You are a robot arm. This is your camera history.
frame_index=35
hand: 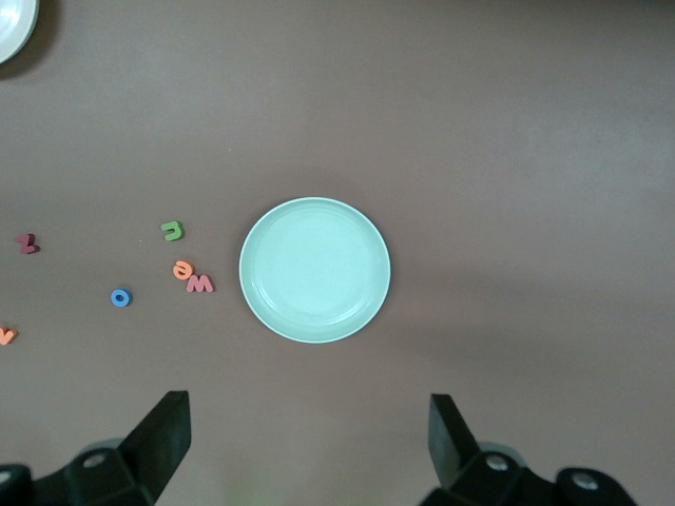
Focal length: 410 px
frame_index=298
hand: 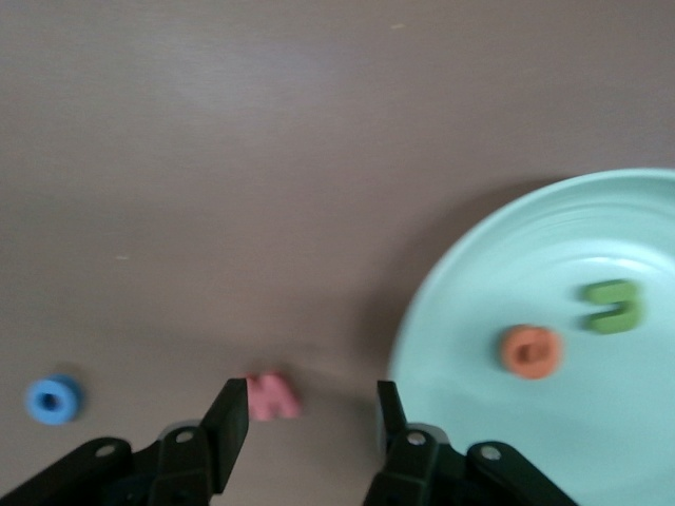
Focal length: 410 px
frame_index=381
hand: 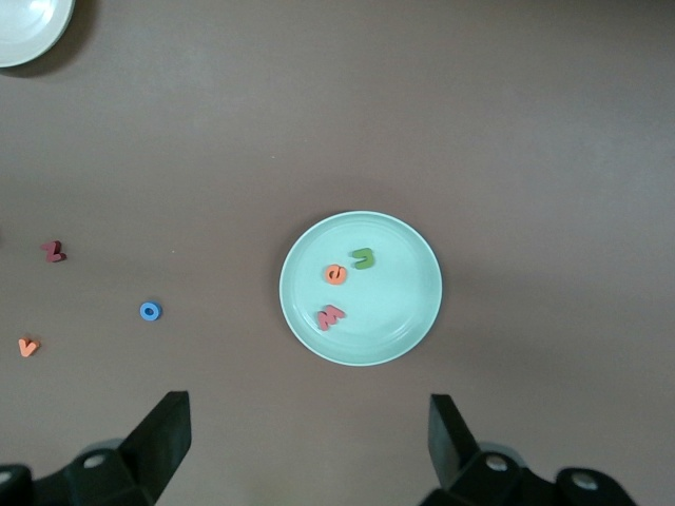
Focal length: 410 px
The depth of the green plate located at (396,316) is fifty-three centimetres.
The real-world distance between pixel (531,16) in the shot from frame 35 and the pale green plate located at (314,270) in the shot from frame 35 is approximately forty-two centimetres.
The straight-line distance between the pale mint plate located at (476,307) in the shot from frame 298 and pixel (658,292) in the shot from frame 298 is eight centimetres.
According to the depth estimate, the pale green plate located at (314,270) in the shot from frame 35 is fifty-six centimetres from the camera.
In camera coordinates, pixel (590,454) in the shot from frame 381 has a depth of fifty-seven centimetres.
